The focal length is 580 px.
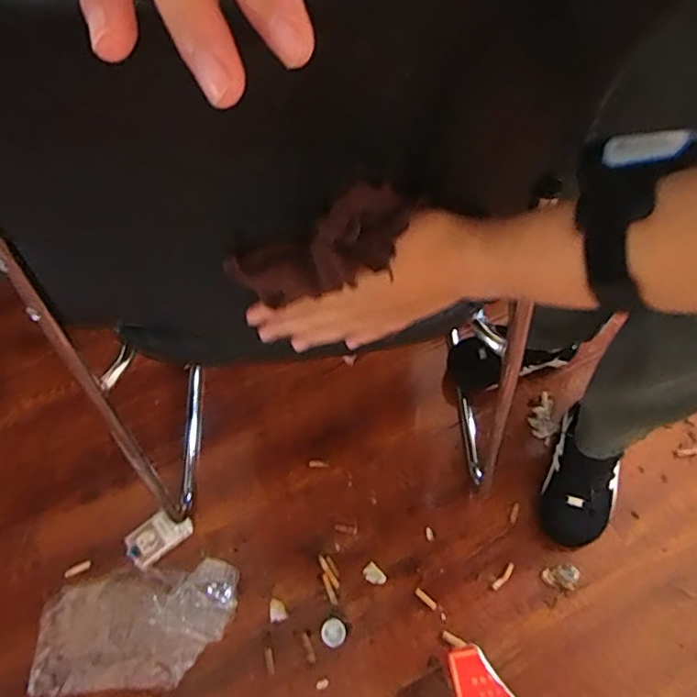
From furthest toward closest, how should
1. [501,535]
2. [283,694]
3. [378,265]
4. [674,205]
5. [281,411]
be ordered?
1. [281,411]
2. [501,535]
3. [283,694]
4. [378,265]
5. [674,205]

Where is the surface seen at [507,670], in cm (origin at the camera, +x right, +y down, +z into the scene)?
(20.9, 42.4, 75.8)

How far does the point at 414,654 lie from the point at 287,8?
813 mm

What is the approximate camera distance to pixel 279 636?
802 mm

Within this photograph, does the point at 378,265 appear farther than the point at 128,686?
No

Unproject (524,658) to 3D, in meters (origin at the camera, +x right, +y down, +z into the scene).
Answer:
(0.233, 0.411, 0.765)

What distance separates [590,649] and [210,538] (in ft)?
1.810

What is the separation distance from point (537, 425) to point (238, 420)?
488 mm

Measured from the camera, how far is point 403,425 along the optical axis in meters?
0.956

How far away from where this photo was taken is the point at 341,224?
1.074 ft

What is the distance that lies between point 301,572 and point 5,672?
0.423 metres

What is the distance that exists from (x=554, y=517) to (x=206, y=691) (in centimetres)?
52.6

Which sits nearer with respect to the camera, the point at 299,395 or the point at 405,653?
the point at 405,653

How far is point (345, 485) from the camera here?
2.962 feet

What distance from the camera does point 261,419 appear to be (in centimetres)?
96.4

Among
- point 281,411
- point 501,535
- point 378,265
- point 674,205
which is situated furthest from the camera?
point 281,411

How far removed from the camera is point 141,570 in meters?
0.839

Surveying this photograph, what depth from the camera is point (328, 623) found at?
804 mm

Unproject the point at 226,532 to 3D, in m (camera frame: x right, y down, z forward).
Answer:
(-0.184, 0.278, 0.871)

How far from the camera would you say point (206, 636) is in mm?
766

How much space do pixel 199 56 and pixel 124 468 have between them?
883 mm

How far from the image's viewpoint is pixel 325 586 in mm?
829

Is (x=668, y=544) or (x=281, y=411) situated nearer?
(x=668, y=544)
